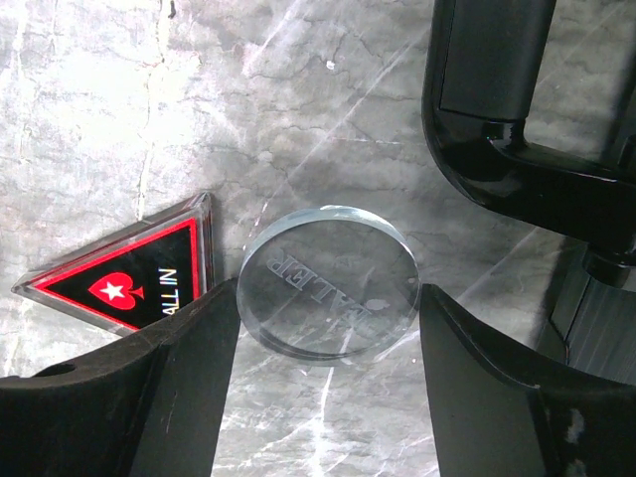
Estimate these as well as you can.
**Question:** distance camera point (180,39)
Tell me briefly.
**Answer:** By my estimate, point (180,39) is 114 mm from the camera.

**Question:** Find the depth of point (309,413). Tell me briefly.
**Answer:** Point (309,413) lies at roughly 190 mm from the camera.

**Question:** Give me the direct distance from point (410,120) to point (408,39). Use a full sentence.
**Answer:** Measured point to point, point (410,120) and point (408,39) are 22 mm apart.

